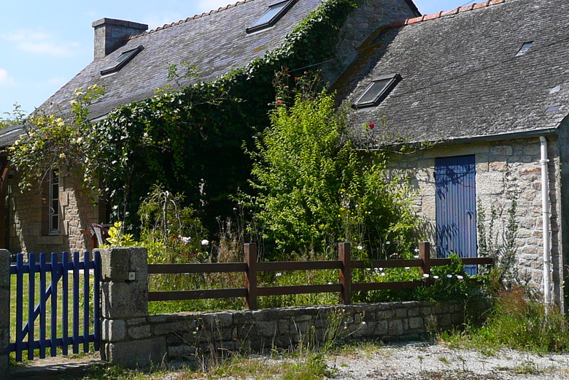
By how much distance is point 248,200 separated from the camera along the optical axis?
13.5m

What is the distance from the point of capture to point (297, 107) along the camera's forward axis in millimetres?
13042

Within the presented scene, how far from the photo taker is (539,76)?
40.6ft

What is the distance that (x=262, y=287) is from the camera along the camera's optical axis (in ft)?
30.0

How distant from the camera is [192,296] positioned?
28.2 ft

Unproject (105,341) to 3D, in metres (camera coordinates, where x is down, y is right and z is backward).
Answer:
(1.46, -1.74, -7.89)

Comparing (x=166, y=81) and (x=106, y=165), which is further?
(x=166, y=81)

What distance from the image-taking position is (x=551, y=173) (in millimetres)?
11154

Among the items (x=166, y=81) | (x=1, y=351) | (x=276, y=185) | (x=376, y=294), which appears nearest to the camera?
(x=1, y=351)

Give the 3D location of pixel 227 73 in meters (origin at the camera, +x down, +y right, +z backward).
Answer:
(-2.12, -1.05, -14.68)

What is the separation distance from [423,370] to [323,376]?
1178mm

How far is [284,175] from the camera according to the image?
41.9 ft

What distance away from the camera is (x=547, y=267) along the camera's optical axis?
11.3 m

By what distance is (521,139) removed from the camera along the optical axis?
11449 mm

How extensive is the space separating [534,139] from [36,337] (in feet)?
22.9

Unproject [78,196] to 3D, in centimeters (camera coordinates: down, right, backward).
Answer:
(12, -396, -1550)

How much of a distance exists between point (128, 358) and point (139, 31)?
1652cm

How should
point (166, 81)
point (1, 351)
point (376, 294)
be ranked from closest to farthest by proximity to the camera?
point (1, 351) < point (376, 294) < point (166, 81)

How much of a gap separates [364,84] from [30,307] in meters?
9.32

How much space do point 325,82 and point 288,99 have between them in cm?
117

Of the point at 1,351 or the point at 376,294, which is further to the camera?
the point at 376,294

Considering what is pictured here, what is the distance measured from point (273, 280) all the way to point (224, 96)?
4.39 m

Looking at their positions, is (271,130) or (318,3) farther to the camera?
(318,3)
